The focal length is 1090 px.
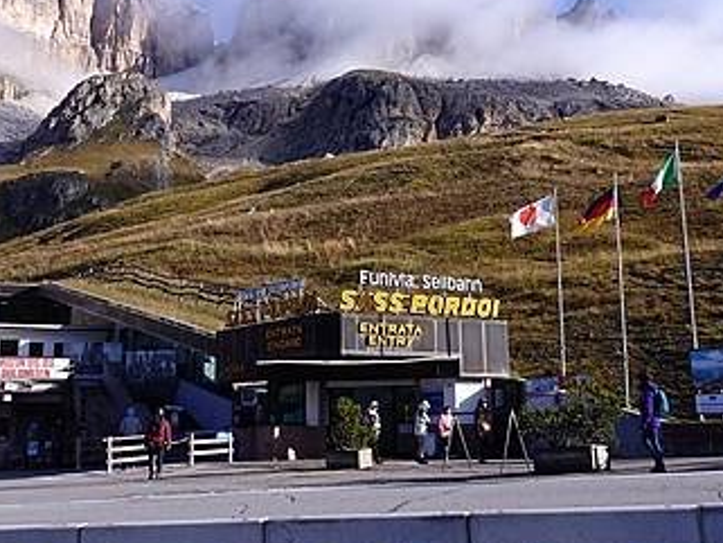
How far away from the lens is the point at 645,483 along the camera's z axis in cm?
1925

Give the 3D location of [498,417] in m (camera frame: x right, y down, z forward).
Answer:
(4.21, 4.45, 33.64)

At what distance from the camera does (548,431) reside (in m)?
24.8

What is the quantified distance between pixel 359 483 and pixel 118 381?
26766 millimetres

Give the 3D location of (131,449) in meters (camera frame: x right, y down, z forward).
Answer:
(-7.67, 5.91, 36.90)

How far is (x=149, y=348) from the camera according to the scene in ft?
175

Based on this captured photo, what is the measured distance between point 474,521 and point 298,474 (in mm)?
17167

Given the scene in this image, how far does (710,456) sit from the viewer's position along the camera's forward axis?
28.2 metres

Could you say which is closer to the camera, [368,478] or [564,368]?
[368,478]

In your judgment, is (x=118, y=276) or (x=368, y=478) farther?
(x=118, y=276)

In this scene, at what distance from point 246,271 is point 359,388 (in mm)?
41208

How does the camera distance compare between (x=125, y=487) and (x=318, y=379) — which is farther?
(x=318, y=379)

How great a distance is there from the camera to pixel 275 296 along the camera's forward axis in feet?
130

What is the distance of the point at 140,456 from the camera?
37.8 m

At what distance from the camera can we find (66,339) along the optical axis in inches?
2366

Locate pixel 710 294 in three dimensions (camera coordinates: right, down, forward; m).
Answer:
(17.59, 1.11, 54.84)

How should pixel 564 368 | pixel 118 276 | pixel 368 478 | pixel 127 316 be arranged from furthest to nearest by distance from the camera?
pixel 118 276
pixel 127 316
pixel 564 368
pixel 368 478

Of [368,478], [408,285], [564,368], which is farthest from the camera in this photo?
[564,368]

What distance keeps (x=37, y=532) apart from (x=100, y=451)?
92.2ft

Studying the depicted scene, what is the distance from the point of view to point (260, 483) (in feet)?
86.1

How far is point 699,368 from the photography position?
104ft

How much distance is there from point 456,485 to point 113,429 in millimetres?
28003

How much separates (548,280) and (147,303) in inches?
897
